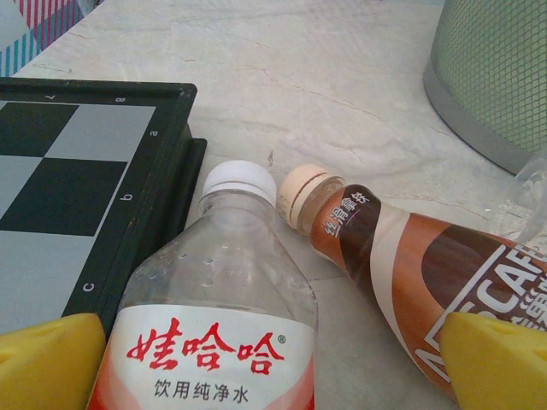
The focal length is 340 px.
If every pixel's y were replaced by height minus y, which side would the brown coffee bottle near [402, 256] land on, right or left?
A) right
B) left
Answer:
A
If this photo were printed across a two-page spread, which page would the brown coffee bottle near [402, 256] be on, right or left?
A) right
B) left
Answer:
A
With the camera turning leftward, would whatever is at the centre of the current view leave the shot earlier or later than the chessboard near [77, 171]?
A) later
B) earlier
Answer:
B
